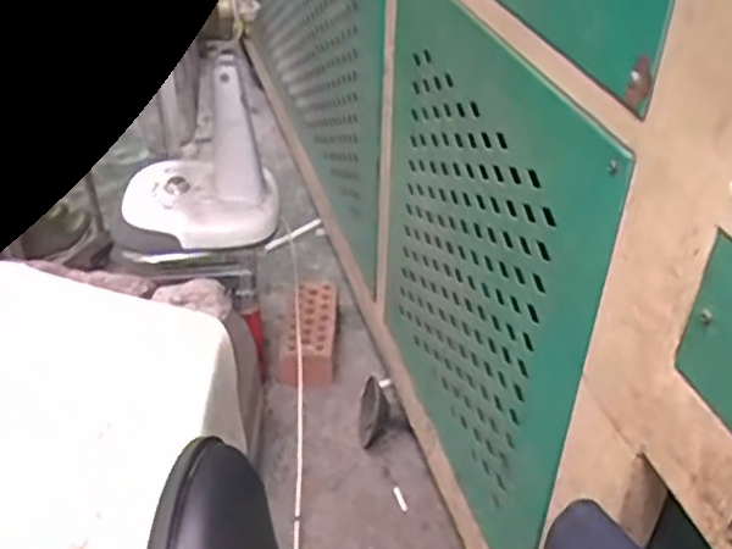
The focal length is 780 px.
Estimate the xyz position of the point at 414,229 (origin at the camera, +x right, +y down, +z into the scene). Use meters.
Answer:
(0.071, -0.066, 1.153)

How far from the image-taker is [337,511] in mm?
1347

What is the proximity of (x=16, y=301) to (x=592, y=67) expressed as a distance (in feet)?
3.363

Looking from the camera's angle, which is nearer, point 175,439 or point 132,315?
point 175,439

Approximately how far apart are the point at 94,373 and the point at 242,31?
1.878 feet

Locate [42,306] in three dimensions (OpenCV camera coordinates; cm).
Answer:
(-52.7, 5.3, 127.0)

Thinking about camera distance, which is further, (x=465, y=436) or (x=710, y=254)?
(x=465, y=436)

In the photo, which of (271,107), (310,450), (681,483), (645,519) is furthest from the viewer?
(271,107)

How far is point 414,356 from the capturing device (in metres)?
1.254

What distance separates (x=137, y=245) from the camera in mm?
1345

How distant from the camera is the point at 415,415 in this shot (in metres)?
1.327

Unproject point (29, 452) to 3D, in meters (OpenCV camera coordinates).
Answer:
(-0.440, 0.232, 1.023)

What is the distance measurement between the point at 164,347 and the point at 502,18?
70.3 cm

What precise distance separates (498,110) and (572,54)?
0.167m

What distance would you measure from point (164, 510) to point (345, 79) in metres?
1.103

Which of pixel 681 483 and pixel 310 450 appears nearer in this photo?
pixel 681 483

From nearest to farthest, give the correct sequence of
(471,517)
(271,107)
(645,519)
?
(645,519) → (471,517) → (271,107)

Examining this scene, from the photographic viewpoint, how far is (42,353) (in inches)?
46.54

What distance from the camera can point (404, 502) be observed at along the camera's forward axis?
1.384 metres

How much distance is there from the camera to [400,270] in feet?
4.113

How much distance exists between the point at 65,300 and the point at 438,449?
649mm

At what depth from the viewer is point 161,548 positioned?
362 mm

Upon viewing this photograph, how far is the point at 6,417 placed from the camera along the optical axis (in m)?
1.078
